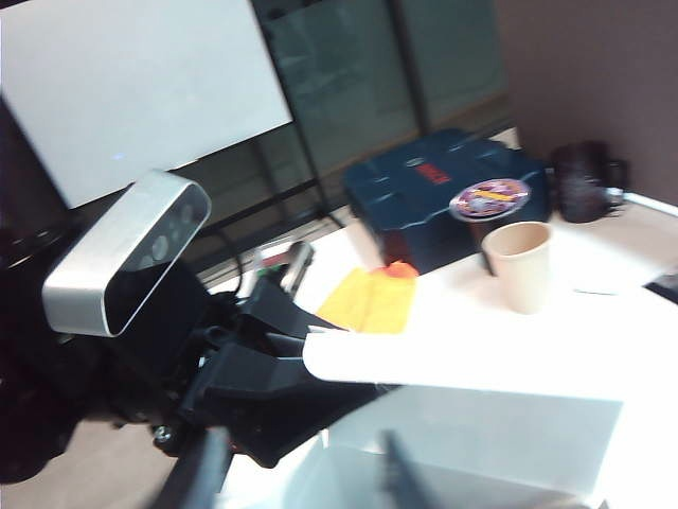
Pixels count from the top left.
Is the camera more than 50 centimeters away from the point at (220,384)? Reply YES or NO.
NO.
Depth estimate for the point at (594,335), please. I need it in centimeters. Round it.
53 centimeters.
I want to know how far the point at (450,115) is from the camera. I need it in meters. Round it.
3.36 meters.
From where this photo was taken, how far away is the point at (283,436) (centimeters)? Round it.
22 centimeters.
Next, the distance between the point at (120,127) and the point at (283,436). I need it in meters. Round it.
2.56 meters.
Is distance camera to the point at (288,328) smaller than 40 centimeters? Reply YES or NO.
YES.
